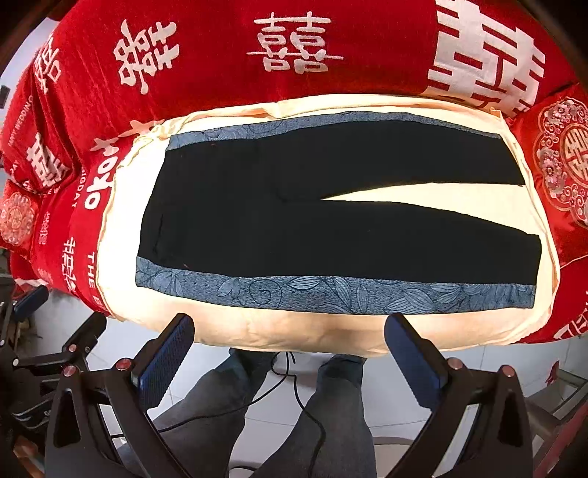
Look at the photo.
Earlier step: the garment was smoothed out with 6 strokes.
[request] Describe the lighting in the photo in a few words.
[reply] Bright and fairly even
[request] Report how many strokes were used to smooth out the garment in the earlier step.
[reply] The garment was smoothed out with 6 strokes.
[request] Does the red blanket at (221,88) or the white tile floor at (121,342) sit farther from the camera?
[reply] white tile floor
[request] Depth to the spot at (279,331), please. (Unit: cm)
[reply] 36.8
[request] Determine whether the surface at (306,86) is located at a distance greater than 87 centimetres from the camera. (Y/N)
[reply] N.
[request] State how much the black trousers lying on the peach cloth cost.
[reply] The photo can't show what the trousers cost.
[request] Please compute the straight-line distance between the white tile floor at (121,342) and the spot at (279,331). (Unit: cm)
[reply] 126.5
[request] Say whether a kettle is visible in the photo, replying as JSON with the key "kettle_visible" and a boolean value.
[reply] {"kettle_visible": false}
